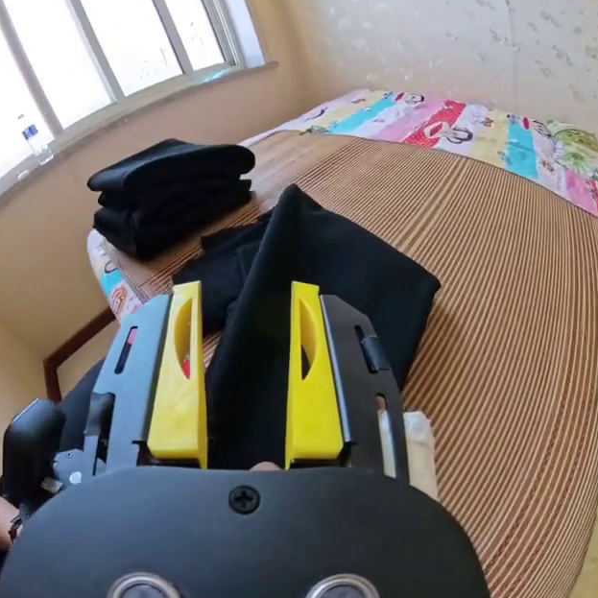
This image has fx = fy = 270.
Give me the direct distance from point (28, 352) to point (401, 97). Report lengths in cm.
263.4
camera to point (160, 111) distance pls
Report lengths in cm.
107.5
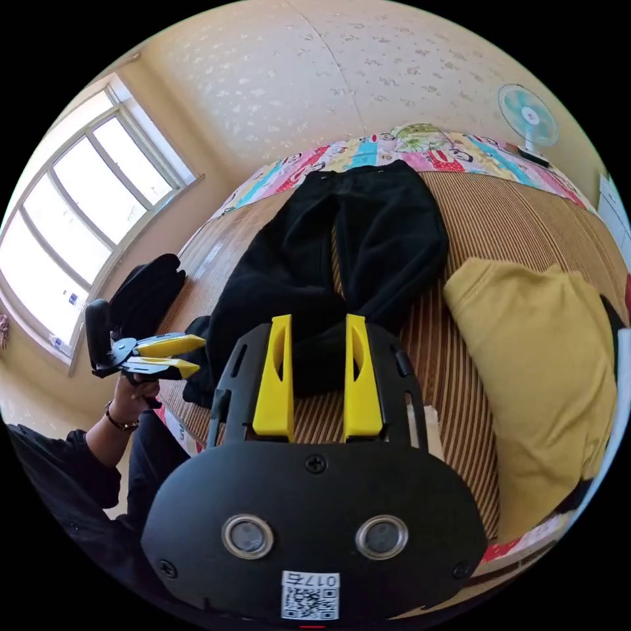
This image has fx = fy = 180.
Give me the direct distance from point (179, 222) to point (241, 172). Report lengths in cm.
76.2
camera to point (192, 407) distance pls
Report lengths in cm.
29.1
